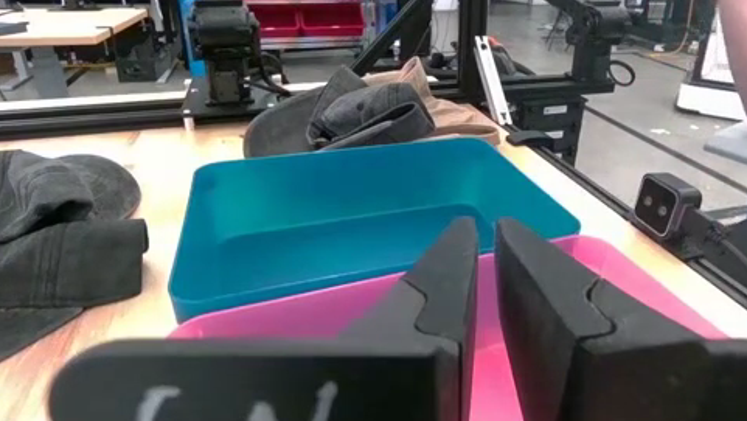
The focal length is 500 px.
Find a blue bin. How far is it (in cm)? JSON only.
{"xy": [308, 221], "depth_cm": 46.6}
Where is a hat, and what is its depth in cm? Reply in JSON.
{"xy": [42, 246], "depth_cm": 34.2}
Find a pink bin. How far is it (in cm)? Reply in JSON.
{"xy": [305, 316], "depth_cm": 27.0}
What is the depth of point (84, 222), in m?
0.357
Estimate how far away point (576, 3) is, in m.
0.853
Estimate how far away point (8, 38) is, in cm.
168.5
